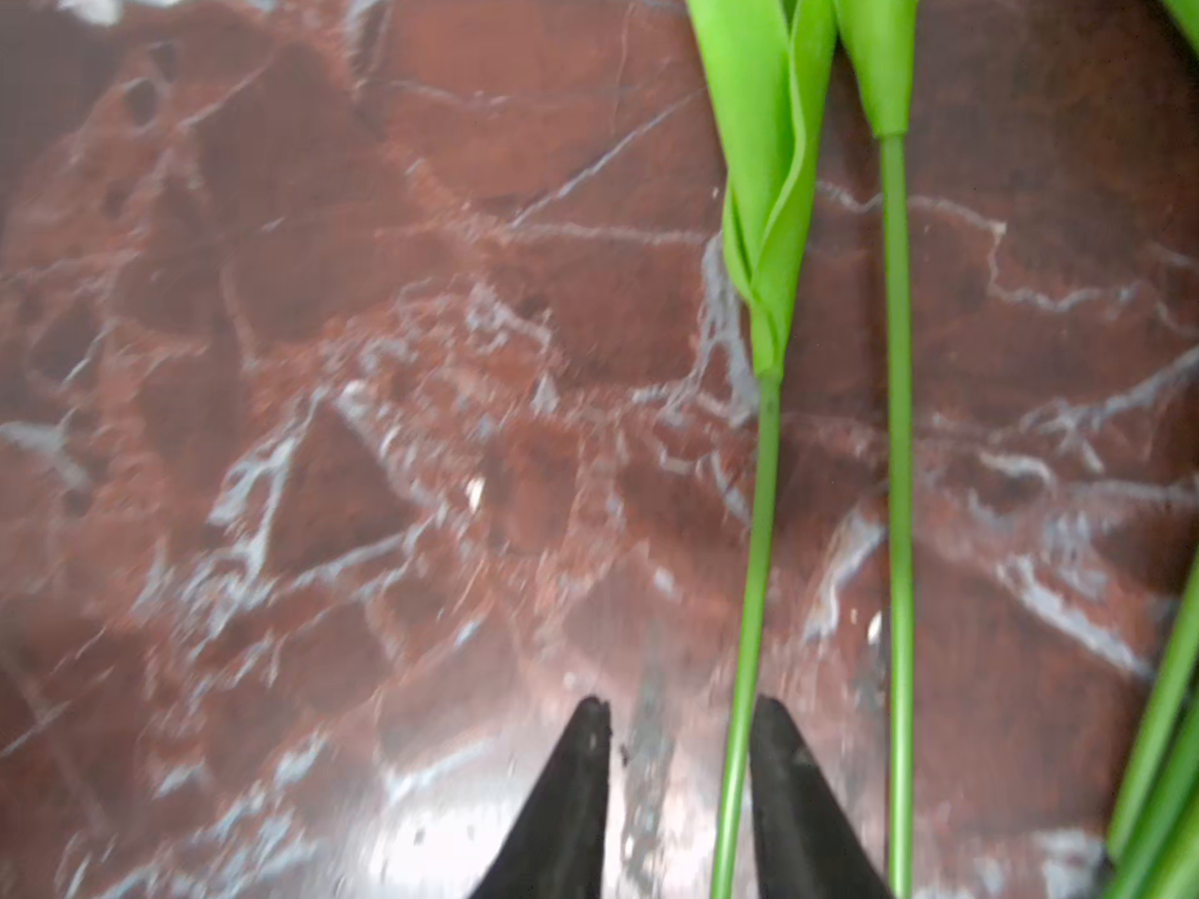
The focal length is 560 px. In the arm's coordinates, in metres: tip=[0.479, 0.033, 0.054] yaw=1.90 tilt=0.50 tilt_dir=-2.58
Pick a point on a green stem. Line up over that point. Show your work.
Green stem: at (755, 593)
Spot straight below the gripper: (689, 626)
Error right in the image ≈ 0.016 m
Error up in the image ≈ 0.009 m
Image right, in the arm's axes = (cos(yaw), sin(yaw)) = (cos(1.90), sin(1.90)) = (-0.323, 0.946)
Image up, in the arm's axes = (-sin(yaw), cos(yaw)) = (-0.946, -0.323)
Move = error right · image right + error up · image up = 0.016 · (-0.323, 0.946) + 0.009 · (-0.946, -0.323) = (-0.014, 0.012) m
Target = tip + move = (0.479, 0.033) + (-0.014, 0.012) = (0.465, 0.045) m
Distance to move = √((-0.014)² + 0.012²) = 0.018 m
Lined up before the move (within 0.02 m)? 0.018 < 0.02, so yes
